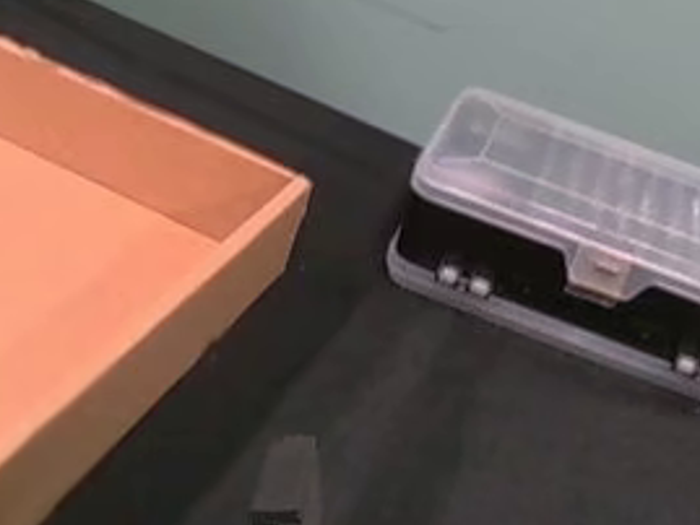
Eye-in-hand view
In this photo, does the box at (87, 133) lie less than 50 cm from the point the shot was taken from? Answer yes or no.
yes
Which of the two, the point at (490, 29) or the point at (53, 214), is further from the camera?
the point at (490, 29)
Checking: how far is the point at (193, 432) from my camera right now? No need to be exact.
31 cm
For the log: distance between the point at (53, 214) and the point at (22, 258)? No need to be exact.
3 cm
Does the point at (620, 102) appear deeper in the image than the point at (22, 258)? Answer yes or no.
yes
